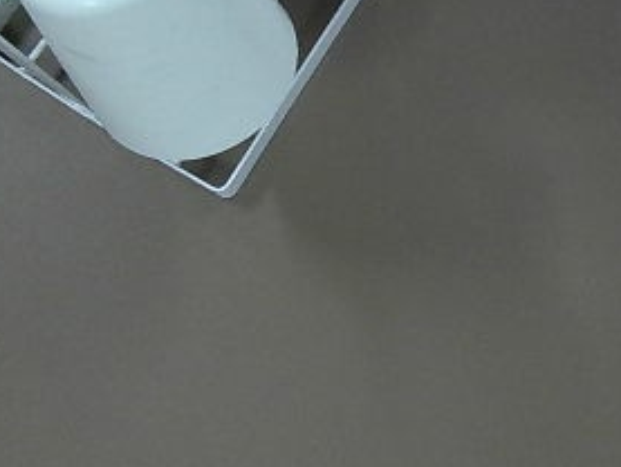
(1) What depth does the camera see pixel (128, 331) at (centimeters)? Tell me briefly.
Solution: Close to 45.4 centimeters.
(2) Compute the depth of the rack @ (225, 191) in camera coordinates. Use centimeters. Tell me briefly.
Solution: The rack @ (225, 191) sits about 45.2 centimeters away.
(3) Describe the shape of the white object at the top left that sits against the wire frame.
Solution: It has a rounded, roughly cylindrical shape with a curved end.
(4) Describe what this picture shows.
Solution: A smooth white rounded object rests in a white wire frame at the top left, above a plain grey-brown surface that fills the rest of the view.
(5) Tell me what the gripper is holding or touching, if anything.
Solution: No gripper is visible in the photo, and nothing is seen being held.
